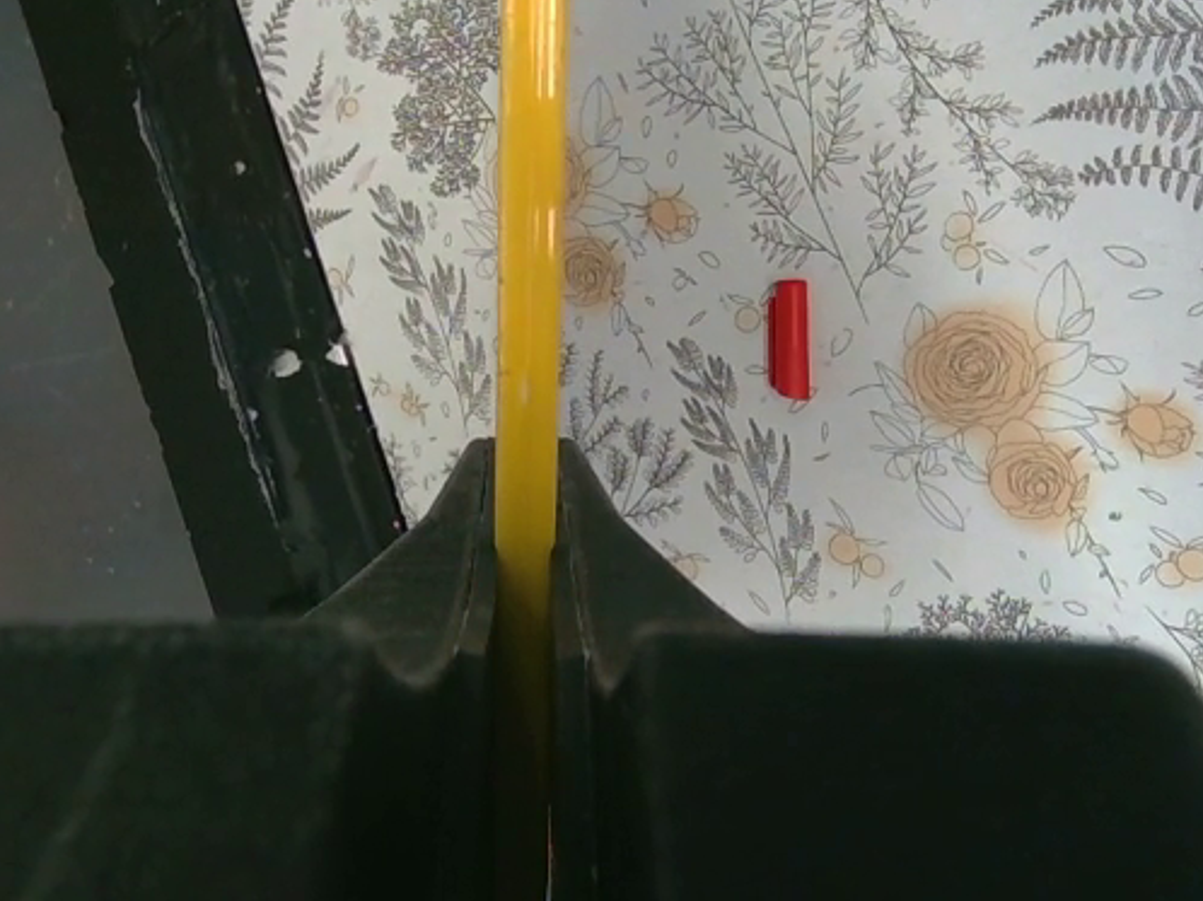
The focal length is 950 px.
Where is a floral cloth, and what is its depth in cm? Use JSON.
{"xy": [940, 25], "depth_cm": 30.9}
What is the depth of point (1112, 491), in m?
0.304
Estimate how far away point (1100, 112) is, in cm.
29.4
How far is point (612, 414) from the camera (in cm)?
36.9
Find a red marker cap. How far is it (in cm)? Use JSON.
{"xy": [791, 295], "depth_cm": 33.0}
